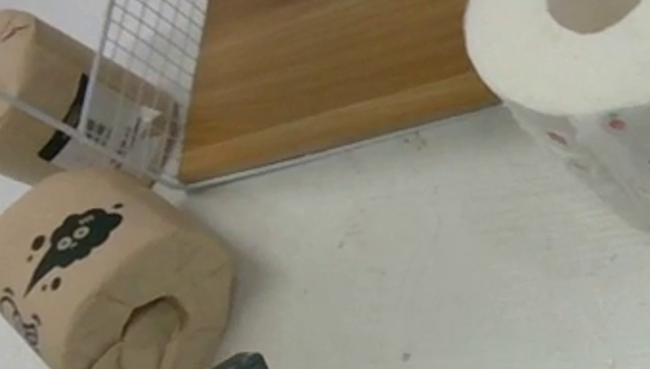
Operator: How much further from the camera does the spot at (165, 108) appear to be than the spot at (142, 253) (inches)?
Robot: 6.3 in
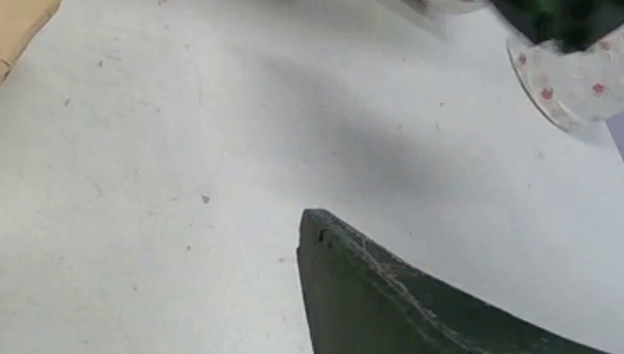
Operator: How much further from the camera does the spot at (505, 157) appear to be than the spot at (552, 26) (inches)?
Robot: 11.6 in
